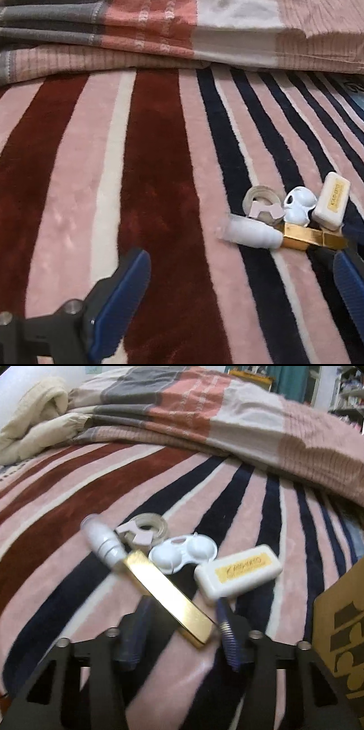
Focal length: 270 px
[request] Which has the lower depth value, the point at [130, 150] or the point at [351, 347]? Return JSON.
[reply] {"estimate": "point at [351, 347]"}
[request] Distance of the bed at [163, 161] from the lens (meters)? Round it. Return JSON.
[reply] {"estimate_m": 0.30}
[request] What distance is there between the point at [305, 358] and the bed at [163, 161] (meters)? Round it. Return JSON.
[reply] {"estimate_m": 0.24}
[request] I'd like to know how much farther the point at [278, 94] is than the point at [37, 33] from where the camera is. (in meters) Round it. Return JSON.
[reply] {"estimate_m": 0.12}
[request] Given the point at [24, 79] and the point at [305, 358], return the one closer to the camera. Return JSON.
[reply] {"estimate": "point at [305, 358]"}
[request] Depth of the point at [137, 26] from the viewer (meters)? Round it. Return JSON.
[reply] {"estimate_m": 0.38}
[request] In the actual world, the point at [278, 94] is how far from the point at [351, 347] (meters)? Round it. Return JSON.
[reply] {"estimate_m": 0.43}
